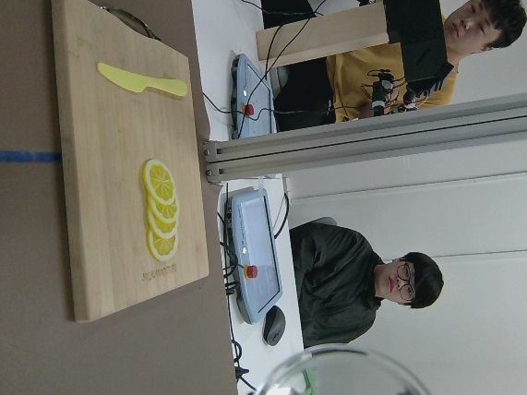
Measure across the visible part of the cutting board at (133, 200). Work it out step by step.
Actual span ≈ 32.4 cm
Edge pixels: (119, 20), (142, 300)
Span in the image = √((142 − 119)² + (300 − 20)²) = 281 px
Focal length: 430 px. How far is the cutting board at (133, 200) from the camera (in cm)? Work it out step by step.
Distance from the camera = focal length × actual span / span in the image = 430 × 32.4 / 281 = 49.6 cm
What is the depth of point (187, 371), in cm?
57.6
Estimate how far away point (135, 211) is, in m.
0.49
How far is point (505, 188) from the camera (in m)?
2.35
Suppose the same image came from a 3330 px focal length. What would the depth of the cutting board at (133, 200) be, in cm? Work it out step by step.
Distance from the camera = focal length × actual span / span in the image = 3330 × 32.4 / 281 = 384.0 cm
